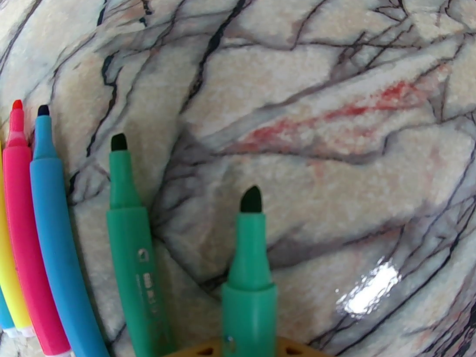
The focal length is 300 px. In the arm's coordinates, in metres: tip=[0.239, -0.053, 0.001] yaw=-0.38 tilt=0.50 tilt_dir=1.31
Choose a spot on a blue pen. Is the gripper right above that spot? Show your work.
Blue pen: pixel (56, 261)
Going straight down, the gripper lands at: (257, 326)
Offset right in the picture ≈ -0.075 m
Offset up in the picture ≈ 0.020 m
Picture right, in the arm's axes = (cos(yaw), sin(yaw)) = (cos(-0.38), sin(-0.38)) = (0.929, -0.371)
Picture up, in the arm's axes = (-sin(yaw), cos(yaw)) = (0.371, 0.929)
Move = offset right * picture right + offset up * picture up = -0.075 * (0.929, -0.371) + 0.020 * (0.371, 0.929) = (-0.062, 0.046) m
Target = tip + move = (0.239, -0.053) + (-0.062, 0.046) = (0.177, -0.007) m
Length of the move = sqrt((-0.062)^2 + 0.046^2) = 0.077 m
Lined up (within 0.02 m)? 0.077 >= 0.02, so no
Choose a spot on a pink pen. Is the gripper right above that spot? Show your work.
Pink pen: pixel (26, 239)
Going straight down, the gripper lands at: (257, 326)
Offset right in the picture ≈ -0.093 m
Offset up in the picture ≈ 0.026 m
Picture right, in the arm's axes = (cos(yaw), sin(yaw)) = (cos(-0.38), sin(-0.38)) = (0.929, -0.371)
Picture up, in the arm's axes = (-sin(yaw), cos(yaw)) = (0.371, 0.929)
Move = offset right * picture right + offset up * picture up = -0.093 * (0.929, -0.371) + 0.026 * (0.371, 0.929) = (-0.077, 0.059) m
Target = tip + move = (0.239, -0.053) + (-0.077, 0.059) = (0.162, 0.006) m
Length of the move = sqrt((-0.077)^2 + 0.059^2) = 0.097 m
Lined up (within 0.02 m)? 0.097 >= 0.02, so no
